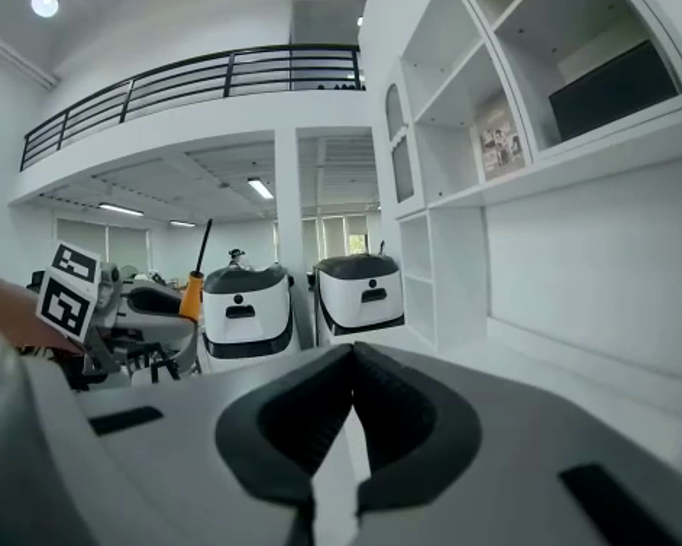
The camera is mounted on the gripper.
Where along the depth axis is the spot at pixel (532, 165), counting from the camera? Don't use digits.
=> Twenty-seven centimetres.
Along the viewing direction, how far away is the spot at pixel (181, 187)? Don't use digits.
=> Three hundred eighteen centimetres.
How do the screwdriver seen at (193, 293) and the spot at pixel (171, 186) compare, which is closer to the camera?
=> The screwdriver seen at (193, 293).
Give me the depth of the spot at pixel (540, 333). Don't use digits.
=> Fifty centimetres.
So how far away from us is the spot at pixel (248, 351) in this picture? Don't use digits.
=> One hundred eighteen centimetres.
Does the spot at pixel (413, 332) sit beyond the 40 centimetres mark from the camera?
=> Yes.
